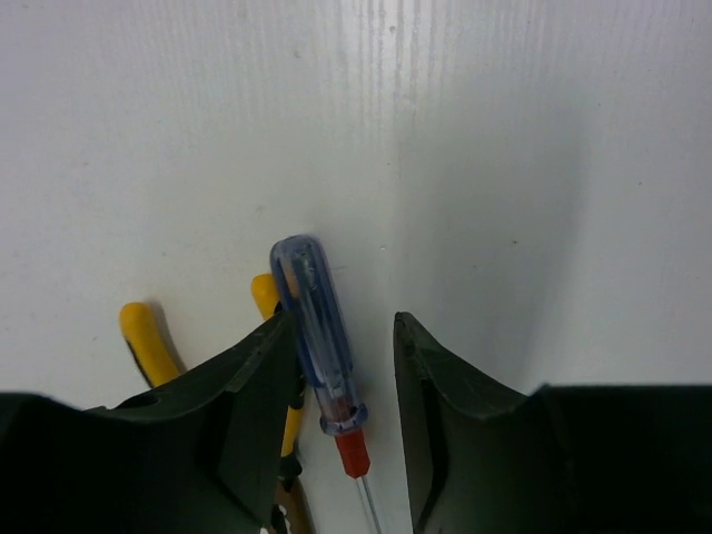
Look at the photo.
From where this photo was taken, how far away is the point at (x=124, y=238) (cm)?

17.7

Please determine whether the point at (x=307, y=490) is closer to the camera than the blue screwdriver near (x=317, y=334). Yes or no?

No.

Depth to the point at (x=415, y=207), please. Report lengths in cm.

15.6

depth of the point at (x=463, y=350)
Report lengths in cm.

17.2

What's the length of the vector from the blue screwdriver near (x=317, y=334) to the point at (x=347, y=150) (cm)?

6.7

